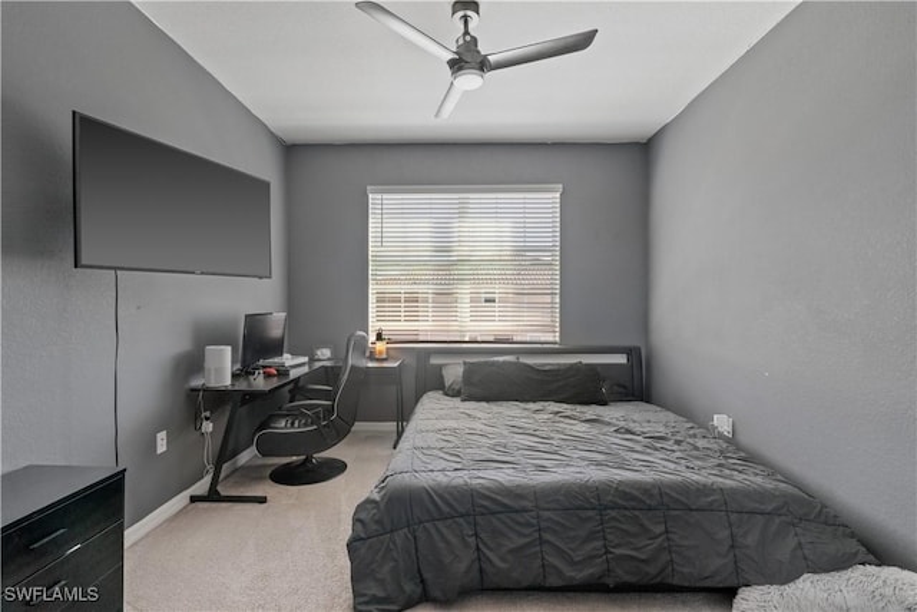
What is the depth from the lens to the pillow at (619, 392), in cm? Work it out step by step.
Edge pixels: (603, 391), (632, 391)
True size across the view ≈ 23.7 cm
Apparent size = 632 - 603 = 29 px
Focal length ≈ 460 px
Distance from the camera = focal length · true size / apparent size = 460 · 23.7 / 29 = 375.9 cm
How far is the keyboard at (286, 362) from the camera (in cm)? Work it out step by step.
Edge pixels: (261, 360), (306, 363)
True size across the view ≈ 33.7 cm
Apparent size = √((306 - 261)² + (363 - 360)²) = 45 px
Distance from the camera = focal length · true size / apparent size = 460 · 33.7 / 45 = 344.5 cm
